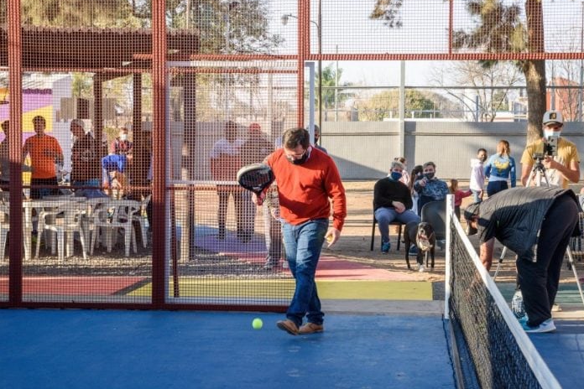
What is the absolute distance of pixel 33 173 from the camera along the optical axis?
10.3m

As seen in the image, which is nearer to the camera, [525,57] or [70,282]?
[525,57]

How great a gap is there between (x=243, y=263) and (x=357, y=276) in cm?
299

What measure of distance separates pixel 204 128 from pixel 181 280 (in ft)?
6.31

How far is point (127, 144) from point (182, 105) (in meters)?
1.76

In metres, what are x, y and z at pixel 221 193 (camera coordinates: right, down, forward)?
(-0.76, -0.01, 9.47)

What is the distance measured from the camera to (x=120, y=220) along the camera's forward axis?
1146 centimetres

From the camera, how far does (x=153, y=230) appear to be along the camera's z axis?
31.2 ft

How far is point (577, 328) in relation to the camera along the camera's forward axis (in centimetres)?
874

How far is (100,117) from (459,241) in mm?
4931

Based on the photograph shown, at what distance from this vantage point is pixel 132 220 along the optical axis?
1143cm

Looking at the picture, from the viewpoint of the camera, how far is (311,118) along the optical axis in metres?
9.33

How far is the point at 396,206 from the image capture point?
46.4 feet

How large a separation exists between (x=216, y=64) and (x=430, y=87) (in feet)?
72.0

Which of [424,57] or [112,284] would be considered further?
[112,284]

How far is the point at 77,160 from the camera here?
10191 mm

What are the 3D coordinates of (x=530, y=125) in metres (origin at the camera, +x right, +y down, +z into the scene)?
(5.16, -1.50, 18.83)

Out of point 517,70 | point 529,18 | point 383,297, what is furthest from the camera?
point 517,70

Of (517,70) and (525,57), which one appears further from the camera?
(517,70)

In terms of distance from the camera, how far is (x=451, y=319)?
348 inches

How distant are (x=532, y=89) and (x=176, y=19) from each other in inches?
434

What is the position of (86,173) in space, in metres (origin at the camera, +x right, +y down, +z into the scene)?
(-2.40, -0.25, 10.16)

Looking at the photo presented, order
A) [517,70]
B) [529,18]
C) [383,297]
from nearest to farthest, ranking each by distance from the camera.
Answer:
[529,18] < [383,297] < [517,70]
